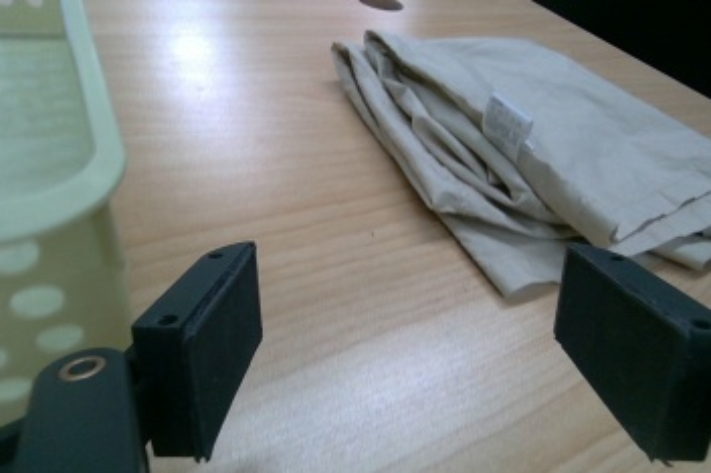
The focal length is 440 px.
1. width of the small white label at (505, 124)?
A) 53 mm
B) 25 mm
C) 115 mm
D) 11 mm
B)
